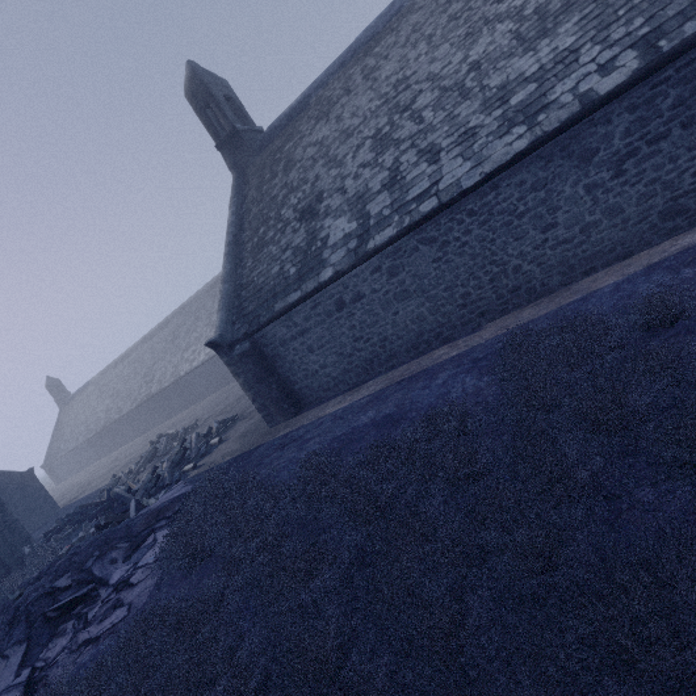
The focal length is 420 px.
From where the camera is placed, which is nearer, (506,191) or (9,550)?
(506,191)

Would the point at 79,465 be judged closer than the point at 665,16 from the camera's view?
No

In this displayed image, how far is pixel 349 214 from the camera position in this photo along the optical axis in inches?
425

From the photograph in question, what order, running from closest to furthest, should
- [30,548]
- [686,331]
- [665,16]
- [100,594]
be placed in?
1. [686,331]
2. [665,16]
3. [100,594]
4. [30,548]

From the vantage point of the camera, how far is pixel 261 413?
13.0m

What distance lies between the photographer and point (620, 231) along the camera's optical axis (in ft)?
26.5

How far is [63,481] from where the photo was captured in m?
54.2

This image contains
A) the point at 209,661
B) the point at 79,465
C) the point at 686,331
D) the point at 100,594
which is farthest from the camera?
the point at 79,465

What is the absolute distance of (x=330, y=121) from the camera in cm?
1303

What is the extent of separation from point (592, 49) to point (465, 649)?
31.5 ft

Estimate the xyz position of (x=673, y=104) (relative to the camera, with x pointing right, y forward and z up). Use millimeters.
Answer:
(5464, 7056, 4123)

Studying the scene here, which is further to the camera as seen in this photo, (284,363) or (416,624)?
(284,363)

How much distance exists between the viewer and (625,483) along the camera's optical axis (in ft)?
12.3

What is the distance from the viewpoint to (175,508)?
10.4m

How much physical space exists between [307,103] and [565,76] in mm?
9542

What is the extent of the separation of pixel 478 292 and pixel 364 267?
8.99 ft

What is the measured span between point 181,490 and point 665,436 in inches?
452

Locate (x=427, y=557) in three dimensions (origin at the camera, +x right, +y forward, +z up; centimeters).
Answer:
(70, 392, -187)

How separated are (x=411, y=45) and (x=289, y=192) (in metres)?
5.41

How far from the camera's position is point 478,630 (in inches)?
118

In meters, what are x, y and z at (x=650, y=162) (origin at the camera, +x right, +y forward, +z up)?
(5.36, 7.48, 3.32)

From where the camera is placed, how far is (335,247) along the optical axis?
1074cm

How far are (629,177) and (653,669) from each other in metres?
7.97
